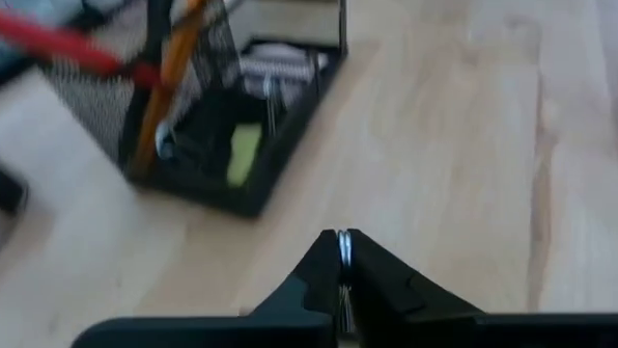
[request] So how far away from us is point (550, 232) in this picture?
[reply] approximately 18.6cm
[request] How much distance separates the camera from point (156, 11)?
[reply] approximately 20.4cm
[request] Point (196, 65) to point (15, 130), how far?
[reply] approximately 21.1cm
[request] Is distance camera to point (15, 130) smaller than 40cm? (yes/no)
[reply] yes
